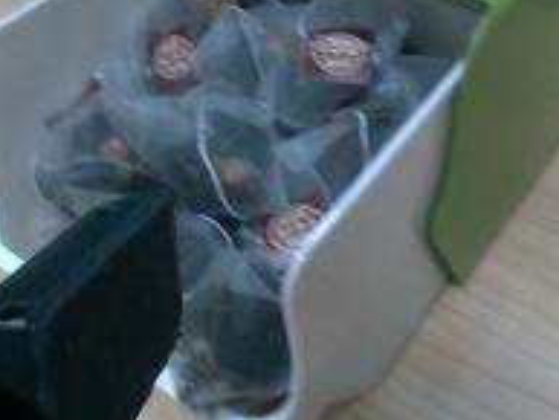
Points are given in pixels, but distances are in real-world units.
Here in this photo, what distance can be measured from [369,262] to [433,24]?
0.080 metres

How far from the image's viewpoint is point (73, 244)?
0.260ft

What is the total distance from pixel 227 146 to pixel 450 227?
7.8cm

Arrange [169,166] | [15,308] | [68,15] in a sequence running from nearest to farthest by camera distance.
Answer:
[15,308] → [169,166] → [68,15]

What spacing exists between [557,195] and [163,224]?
233mm

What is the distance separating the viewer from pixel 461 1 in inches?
6.41

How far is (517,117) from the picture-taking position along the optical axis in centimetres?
20.9

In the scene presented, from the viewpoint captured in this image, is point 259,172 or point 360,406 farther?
point 360,406

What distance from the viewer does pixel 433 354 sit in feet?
0.765

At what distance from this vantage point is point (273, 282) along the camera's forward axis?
169 millimetres

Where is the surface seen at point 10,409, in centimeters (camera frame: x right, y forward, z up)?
(-2.6, 6.7, -2.0)

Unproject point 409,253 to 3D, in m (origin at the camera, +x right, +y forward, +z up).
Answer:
(0.041, 0.191, -0.013)

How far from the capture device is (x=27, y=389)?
6.6 centimetres

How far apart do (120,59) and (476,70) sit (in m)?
0.136

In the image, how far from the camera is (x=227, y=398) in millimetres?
166

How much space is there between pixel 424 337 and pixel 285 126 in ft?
0.343

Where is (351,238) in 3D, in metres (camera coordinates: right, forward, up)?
(0.017, 0.148, -0.007)

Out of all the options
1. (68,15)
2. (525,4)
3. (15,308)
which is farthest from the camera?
(68,15)

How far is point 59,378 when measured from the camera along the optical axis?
0.221ft

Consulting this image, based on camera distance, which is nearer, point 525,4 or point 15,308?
point 15,308

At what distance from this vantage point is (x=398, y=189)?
0.158 metres

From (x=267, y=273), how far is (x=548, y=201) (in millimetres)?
162

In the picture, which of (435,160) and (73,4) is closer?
(435,160)
